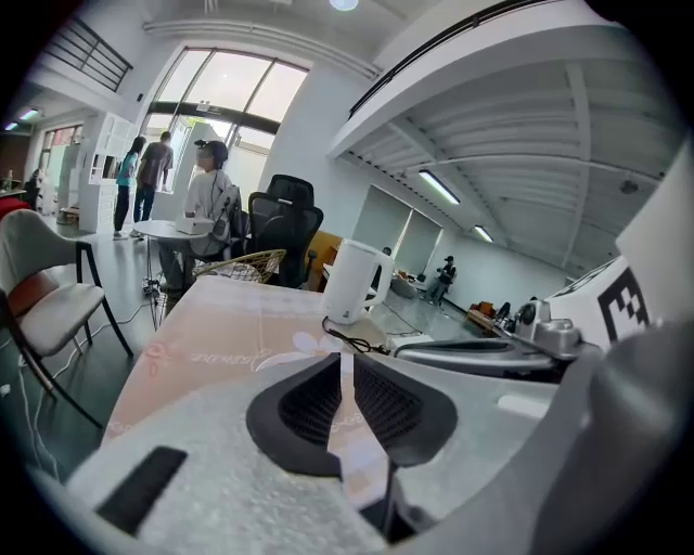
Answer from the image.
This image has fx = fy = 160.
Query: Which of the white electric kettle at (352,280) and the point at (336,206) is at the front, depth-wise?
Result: The white electric kettle at (352,280).
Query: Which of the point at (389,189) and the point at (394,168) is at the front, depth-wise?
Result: The point at (394,168).
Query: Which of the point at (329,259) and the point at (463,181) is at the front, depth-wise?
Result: The point at (463,181).
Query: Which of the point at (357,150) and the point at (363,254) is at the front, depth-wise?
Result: The point at (363,254).
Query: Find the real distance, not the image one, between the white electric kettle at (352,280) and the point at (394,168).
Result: Just about 13.2 feet.
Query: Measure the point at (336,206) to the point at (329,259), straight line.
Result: Estimated: 4.2 feet.
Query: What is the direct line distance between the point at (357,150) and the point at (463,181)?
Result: 7.6 feet
